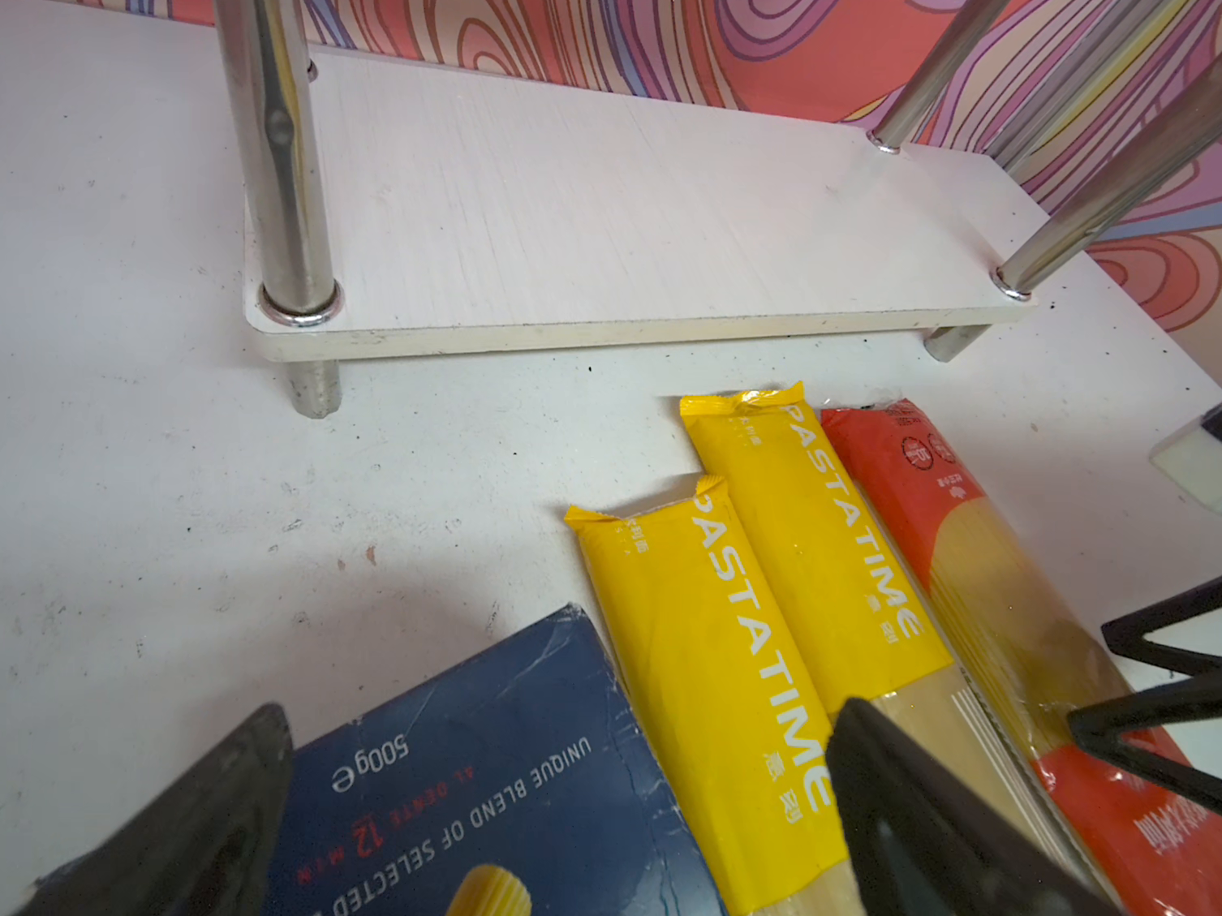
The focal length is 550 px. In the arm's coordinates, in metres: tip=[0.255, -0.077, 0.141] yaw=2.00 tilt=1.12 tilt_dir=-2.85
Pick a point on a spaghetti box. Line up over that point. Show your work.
Spaghetti box: pixel (500, 769)
Spot straight below the gripper: (488, 782)
Gap right in the image ≈ 0.003 m
Gap up in the image ≈ 0.003 m
Image right, in the arm's axes = (cos(yaw), sin(yaw)) = (cos(2.00), sin(2.00)) = (-0.416, 0.909)
Image up, in the arm's axes = (-sin(yaw), cos(yaw)) = (-0.909, -0.416)
Move = gap right · image right + gap up · image up = 0.003 · (-0.416, 0.909) + 0.003 · (-0.909, -0.416) = (-0.004, 0.001) m
Goal = tip + move = (0.255, -0.077) + (-0.004, 0.001) = (0.251, -0.076) m
Distance to move = √((-0.004)² + 0.001²) = 0.004 m
Lined up to begin with (within 0.02 m)? 0.004 < 0.02, so yes
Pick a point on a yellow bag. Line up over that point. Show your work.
Yellow bag: pixel (868, 641)
Spot straight below the gripper: (488, 782)
Gap right in the image ≈ 0.180 m
Gap up in the image ≈ 0.059 m
Image right, in the arm's axes = (cos(yaw), sin(yaw)) = (cos(2.00), sin(2.00)) = (-0.416, 0.909)
Image up, in the arm's axes = (-sin(yaw), cos(yaw)) = (-0.909, -0.416)
Move = gap right · image right + gap up · image up = 0.180 · (-0.416, 0.909) + 0.059 · (-0.909, -0.416) = (-0.129, 0.139) m
Goal = tip + move = (0.255, -0.077) + (-0.129, 0.139) = (0.126, 0.062) m
Distance to move = √((-0.129)² + 0.139²) = 0.190 m
Lined up to begin with (within 0.02 m)? 0.190 ≥ 0.02, so no
